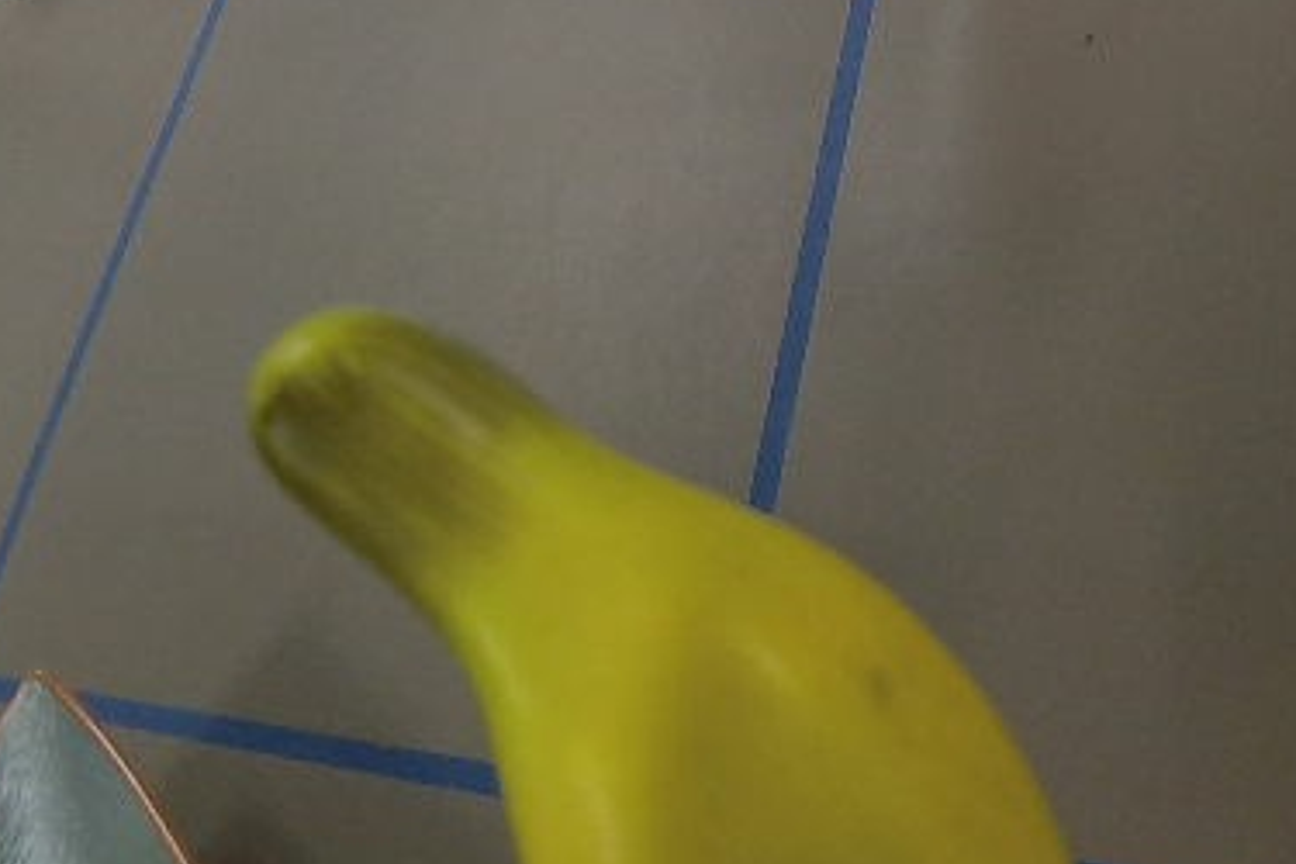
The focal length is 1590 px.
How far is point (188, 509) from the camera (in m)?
0.653
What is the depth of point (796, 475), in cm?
49.4
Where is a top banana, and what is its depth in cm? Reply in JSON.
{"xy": [789, 848], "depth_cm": 11.1}
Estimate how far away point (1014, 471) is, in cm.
45.2
